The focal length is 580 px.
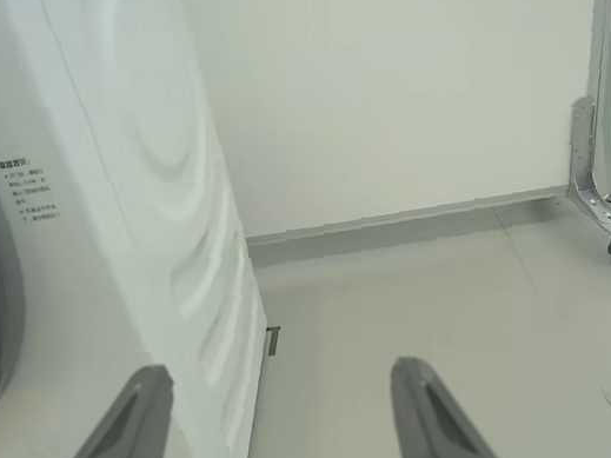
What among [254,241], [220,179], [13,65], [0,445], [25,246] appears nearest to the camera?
[13,65]

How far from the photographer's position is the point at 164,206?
56.3 cm

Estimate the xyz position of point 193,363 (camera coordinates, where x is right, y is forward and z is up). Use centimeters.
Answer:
(-11.0, 56.9, -13.3)

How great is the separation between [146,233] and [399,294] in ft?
1.91

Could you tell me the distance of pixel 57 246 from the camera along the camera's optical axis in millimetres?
427

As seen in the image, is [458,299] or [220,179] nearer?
[220,179]

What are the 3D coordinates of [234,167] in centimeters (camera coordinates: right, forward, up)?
(-12.5, 106.8, 10.6)

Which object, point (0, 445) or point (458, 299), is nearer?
point (0, 445)

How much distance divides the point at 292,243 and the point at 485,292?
0.44 meters

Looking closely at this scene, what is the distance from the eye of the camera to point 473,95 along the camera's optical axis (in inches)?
39.98

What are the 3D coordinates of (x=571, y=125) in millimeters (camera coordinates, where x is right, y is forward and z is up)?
(450, 1037, 172)

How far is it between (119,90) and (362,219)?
0.67 metres

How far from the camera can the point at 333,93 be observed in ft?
3.32

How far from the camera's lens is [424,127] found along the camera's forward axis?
103.8cm

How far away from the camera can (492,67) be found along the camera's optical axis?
0.99 metres

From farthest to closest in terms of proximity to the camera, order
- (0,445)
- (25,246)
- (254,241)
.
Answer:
1. (254,241)
2. (0,445)
3. (25,246)

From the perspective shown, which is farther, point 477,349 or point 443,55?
point 443,55

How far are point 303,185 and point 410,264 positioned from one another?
242mm

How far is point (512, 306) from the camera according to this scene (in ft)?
2.99

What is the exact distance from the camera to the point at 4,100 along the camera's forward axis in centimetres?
38.1

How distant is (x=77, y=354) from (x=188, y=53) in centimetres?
42.3

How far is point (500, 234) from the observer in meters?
1.11

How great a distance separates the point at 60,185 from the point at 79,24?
0.13 m
